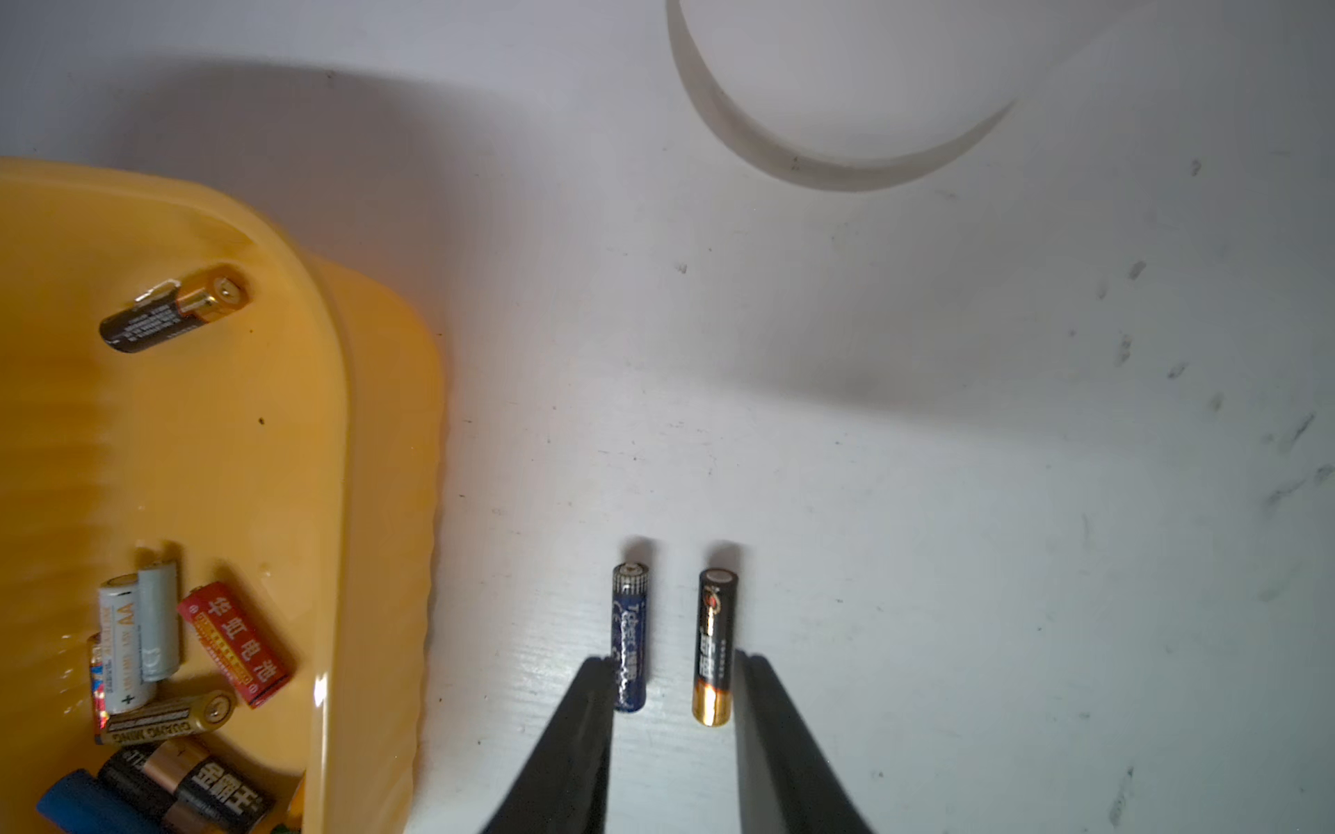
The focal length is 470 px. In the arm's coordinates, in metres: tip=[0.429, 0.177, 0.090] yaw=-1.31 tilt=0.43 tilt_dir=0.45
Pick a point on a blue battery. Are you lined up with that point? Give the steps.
Blue battery: pixel (630, 635)
Going straight down, the gripper lands at: (686, 551)
Error right in the picture ≈ -0.019 m
Error up in the picture ≈ -0.025 m
Picture right, in the arm's axes = (cos(yaw), sin(yaw)) = (cos(-1.31), sin(-1.31)) = (0.258, -0.966)
Picture up, in the arm's axes = (-sin(yaw), cos(yaw)) = (0.966, 0.258)
Move = error right × picture right + error up × picture up = -0.019 × (0.258, -0.966) + (-0.025) × (0.966, 0.258) = (-0.029, 0.012) m
New position = tip + move = (0.429, 0.177) + (-0.029, 0.012) = (0.400, 0.189) m
Distance to move = √((-0.029)² + 0.012²) = 0.031 m
Lined up (within 0.02 m)? 0.031 ≥ 0.02, so no
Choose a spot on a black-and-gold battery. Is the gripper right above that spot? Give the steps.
Black-and-gold battery: pixel (715, 643)
Going straight down, the gripper lands at: (686, 551)
Error right in the picture ≈ 0.011 m
Error up in the picture ≈ -0.026 m
Picture right, in the arm's axes = (cos(yaw), sin(yaw)) = (cos(-1.31), sin(-1.31)) = (0.258, -0.966)
Picture up, in the arm's axes = (-sin(yaw), cos(yaw)) = (0.966, 0.258)
Move = error right × picture right + error up × picture up = 0.011 × (0.258, -0.966) + (-0.026) × (0.966, 0.258) = (-0.022, -0.017) m
New position = tip + move = (0.429, 0.177) + (-0.022, -0.017) = (0.407, 0.160) m
Distance to move = √((-0.022)² + (-0.017)²) = 0.028 m
Lined up (within 0.02 m)? 0.028 ≥ 0.02, so no
